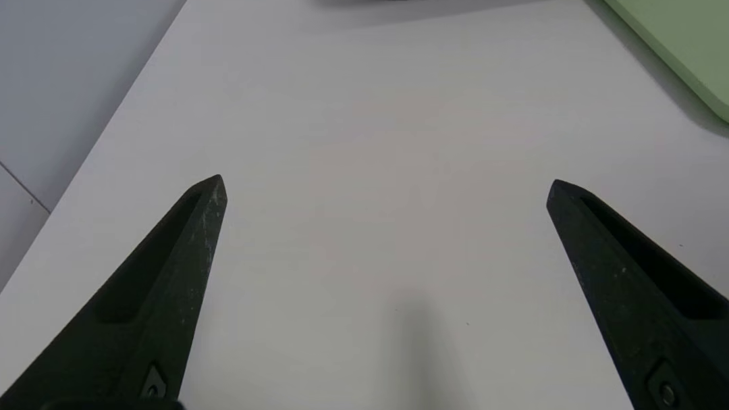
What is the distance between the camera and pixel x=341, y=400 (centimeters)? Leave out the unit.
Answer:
17.8
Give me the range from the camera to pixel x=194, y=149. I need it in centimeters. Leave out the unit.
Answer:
31.2
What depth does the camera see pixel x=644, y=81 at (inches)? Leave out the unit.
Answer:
11.6
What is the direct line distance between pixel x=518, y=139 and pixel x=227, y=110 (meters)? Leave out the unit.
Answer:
0.219
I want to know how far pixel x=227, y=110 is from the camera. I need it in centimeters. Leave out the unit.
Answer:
34.3
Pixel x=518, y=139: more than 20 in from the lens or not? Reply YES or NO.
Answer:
NO.
